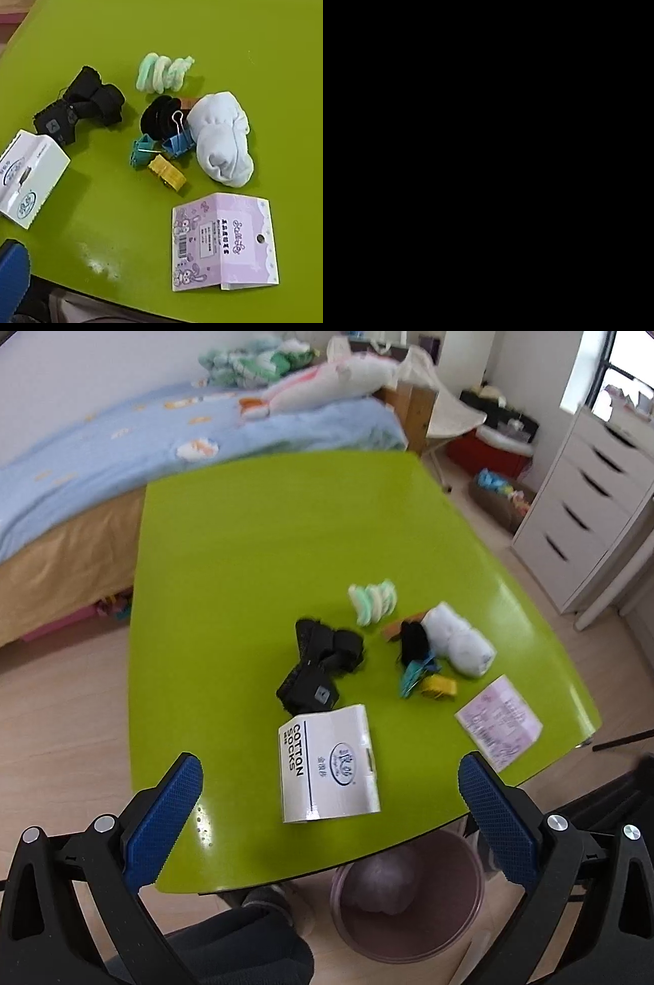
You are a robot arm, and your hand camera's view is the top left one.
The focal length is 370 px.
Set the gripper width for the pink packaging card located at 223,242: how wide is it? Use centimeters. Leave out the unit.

7.2

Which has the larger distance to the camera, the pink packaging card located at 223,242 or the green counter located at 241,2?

green counter

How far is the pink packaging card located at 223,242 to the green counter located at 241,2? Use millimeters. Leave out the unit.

280

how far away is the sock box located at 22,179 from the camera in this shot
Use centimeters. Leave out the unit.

24.0

